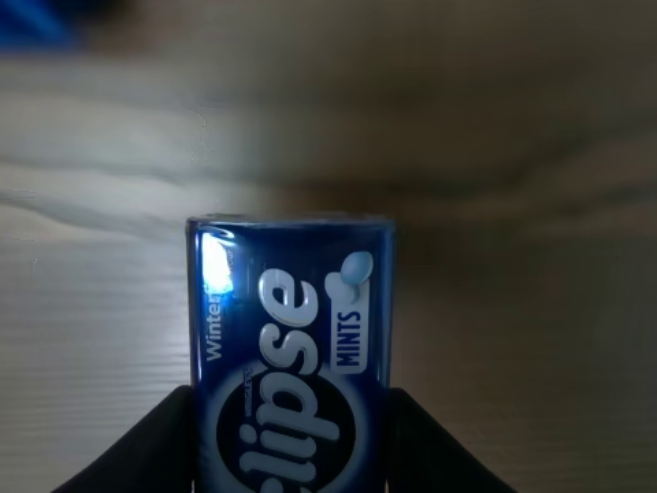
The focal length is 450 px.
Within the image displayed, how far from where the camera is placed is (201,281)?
7.3cm

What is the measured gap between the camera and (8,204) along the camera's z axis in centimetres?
15.4

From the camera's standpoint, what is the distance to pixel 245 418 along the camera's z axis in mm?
77

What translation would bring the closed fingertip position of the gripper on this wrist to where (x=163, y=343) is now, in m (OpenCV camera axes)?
(-0.058, 0.006, 0.071)

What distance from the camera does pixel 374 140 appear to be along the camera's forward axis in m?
0.164

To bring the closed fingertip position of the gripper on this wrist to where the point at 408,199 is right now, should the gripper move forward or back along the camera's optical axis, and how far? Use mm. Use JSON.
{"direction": "forward", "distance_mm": 71}

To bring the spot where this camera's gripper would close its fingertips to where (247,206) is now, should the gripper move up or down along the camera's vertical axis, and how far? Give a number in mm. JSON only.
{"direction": "up", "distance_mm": 46}

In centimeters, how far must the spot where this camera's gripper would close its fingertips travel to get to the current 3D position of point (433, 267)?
9.3

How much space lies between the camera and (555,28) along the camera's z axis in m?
0.164

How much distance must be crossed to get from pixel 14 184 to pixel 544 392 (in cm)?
22.2

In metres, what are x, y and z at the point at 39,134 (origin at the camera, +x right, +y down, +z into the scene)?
(-0.102, -0.040, 0.151)

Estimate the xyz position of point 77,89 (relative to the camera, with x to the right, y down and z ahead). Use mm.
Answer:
(-87, -55, 150)

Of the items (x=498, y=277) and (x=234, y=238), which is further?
(x=498, y=277)

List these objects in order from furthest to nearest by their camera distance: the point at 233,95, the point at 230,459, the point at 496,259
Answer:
the point at 496,259 → the point at 233,95 → the point at 230,459

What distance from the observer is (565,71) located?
0.548 ft

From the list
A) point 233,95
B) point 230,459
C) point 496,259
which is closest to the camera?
point 230,459

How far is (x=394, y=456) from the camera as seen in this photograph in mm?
70

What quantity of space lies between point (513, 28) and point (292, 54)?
0.078 meters

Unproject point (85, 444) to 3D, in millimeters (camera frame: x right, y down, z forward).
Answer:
(-99, 81, 174)

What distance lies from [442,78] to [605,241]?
3.56 inches

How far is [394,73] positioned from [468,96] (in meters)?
0.028

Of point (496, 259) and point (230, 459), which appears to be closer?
point (230, 459)

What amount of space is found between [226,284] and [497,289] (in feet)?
0.447

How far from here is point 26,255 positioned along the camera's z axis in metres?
0.158

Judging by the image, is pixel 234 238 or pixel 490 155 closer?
pixel 234 238

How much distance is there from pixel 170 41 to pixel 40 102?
5.0cm

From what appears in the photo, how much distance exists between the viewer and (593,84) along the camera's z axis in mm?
169
